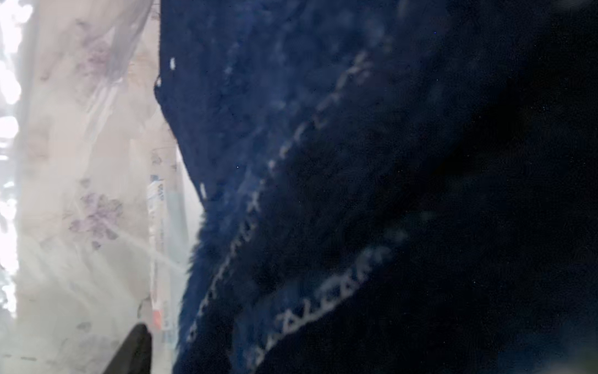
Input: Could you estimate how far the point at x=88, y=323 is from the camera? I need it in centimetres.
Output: 54.8 centimetres
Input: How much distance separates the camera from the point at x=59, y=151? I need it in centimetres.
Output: 49.9 centimetres
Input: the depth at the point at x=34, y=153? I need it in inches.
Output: 18.9 inches
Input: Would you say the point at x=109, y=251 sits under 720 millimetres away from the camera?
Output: yes
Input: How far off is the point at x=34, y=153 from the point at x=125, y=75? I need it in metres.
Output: 0.179 metres
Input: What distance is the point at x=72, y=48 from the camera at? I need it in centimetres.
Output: 49.3 centimetres
